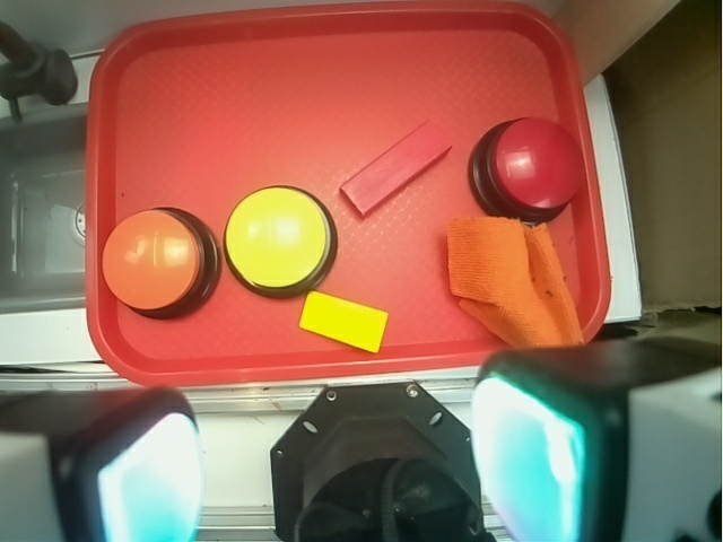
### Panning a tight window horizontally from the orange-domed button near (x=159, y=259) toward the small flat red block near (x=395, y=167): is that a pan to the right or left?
right

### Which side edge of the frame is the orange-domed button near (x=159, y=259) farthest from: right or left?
right

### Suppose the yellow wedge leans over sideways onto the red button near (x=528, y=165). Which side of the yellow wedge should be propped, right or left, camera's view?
right

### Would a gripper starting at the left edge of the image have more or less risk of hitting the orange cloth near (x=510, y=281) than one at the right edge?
less

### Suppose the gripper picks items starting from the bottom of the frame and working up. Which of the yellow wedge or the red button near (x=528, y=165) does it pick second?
the red button

